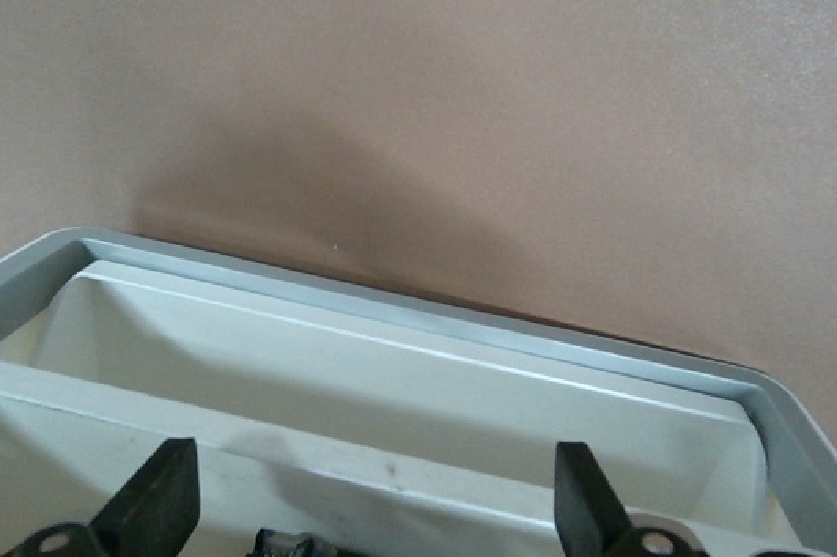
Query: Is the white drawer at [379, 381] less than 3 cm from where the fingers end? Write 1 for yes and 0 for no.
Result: 0
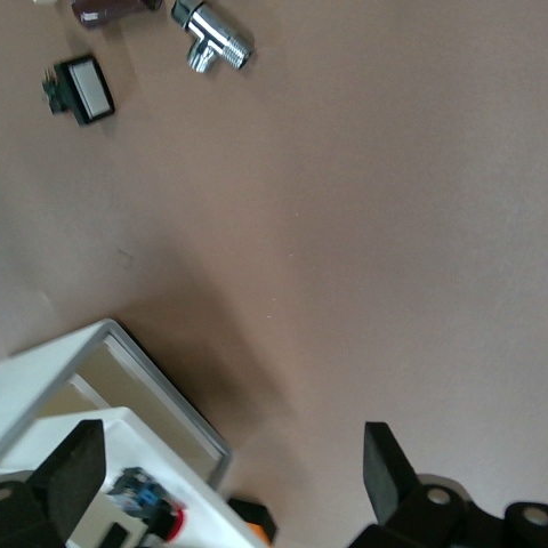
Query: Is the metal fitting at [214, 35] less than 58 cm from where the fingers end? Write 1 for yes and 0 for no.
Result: 1
